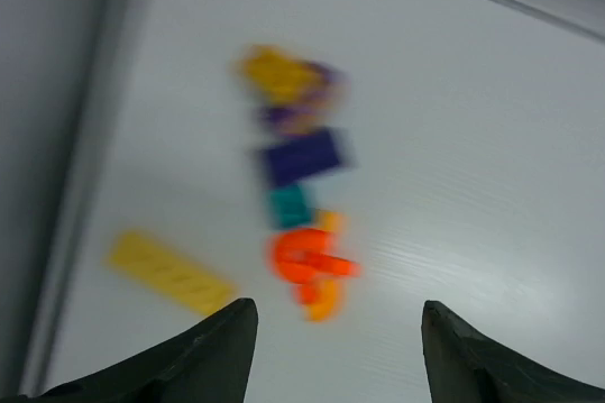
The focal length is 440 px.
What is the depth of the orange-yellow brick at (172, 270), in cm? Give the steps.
Physical size ~ 3.4 cm
Edges: (160, 293), (181, 256)
Size in the image = sqrt((181 - 160)**2 + (293 - 256)**2) = 43 px
Depth = focal length * physical size / size in the image = 440 * 3.4 / 43 = 34.8 cm
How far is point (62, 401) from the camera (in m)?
0.063
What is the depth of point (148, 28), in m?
0.330
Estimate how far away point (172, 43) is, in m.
0.333
